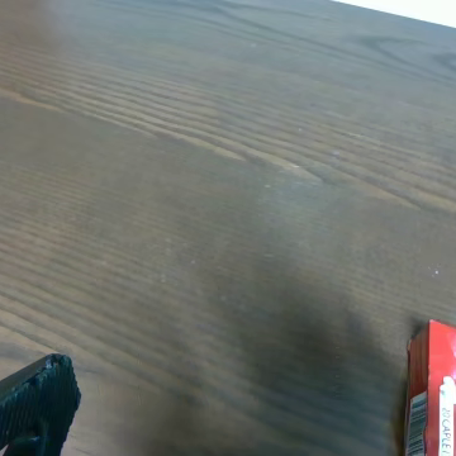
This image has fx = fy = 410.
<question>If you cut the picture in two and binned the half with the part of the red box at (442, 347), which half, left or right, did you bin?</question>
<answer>Right.</answer>
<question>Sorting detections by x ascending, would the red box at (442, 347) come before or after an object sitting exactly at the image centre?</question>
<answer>After.</answer>
